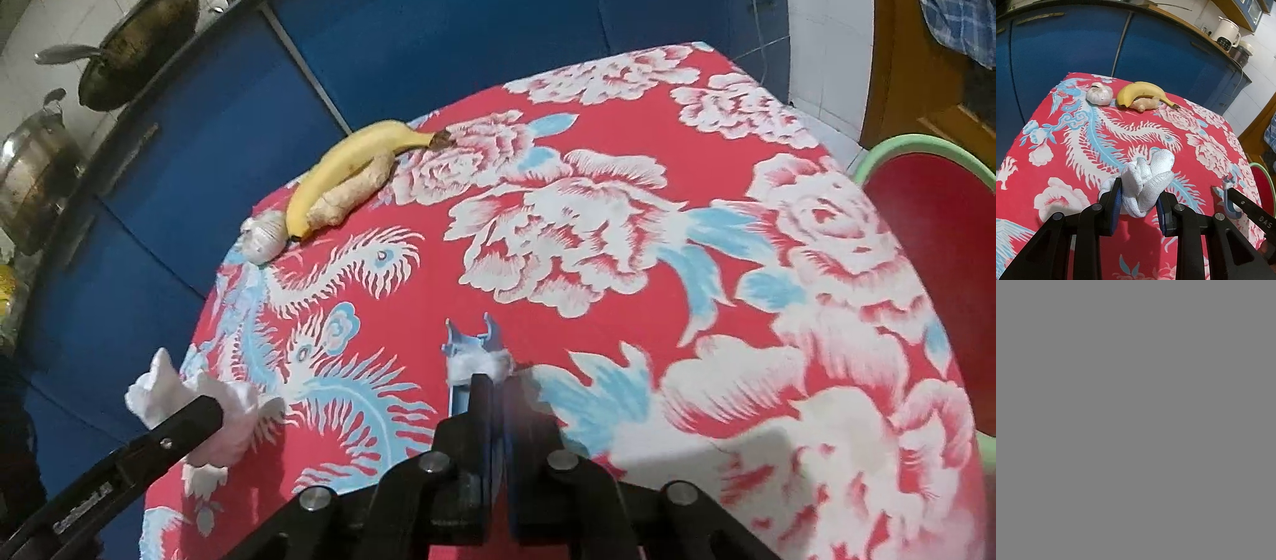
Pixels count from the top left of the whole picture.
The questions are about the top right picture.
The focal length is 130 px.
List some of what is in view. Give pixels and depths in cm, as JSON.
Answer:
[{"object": "banana", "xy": [1143, 92], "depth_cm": 30.3}, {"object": "ginger root", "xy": [1145, 104], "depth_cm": 27.1}, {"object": "red flowered tablecloth", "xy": [1056, 151], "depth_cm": 16.6}, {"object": "crumpled white tissue wad", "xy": [1148, 178], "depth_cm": 9.2}, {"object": "garlic bulb", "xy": [1100, 94], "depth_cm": 23.4}]

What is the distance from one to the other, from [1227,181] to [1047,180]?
0.849 ft

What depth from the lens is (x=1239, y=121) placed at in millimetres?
1044

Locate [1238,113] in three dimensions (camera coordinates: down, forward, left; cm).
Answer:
(-28.9, 104.1, -103.7)

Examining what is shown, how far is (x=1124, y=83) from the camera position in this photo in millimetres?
352

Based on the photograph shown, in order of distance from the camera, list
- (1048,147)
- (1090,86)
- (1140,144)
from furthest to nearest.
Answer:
1. (1090,86)
2. (1140,144)
3. (1048,147)

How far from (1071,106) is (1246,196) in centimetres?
43.4

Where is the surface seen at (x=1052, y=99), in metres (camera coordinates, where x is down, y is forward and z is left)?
(-0.088, 0.232, 0.178)

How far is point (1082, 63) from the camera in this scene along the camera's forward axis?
37.3 centimetres

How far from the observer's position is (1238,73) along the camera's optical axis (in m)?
0.71

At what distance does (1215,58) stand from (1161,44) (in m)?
0.37

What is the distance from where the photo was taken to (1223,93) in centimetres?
86.2

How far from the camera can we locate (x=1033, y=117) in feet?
0.62

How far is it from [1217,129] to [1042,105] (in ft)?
1.50

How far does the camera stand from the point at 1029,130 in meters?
0.17

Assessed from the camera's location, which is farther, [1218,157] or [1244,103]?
[1244,103]

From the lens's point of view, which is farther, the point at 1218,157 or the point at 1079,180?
the point at 1218,157

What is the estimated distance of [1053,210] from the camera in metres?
0.12
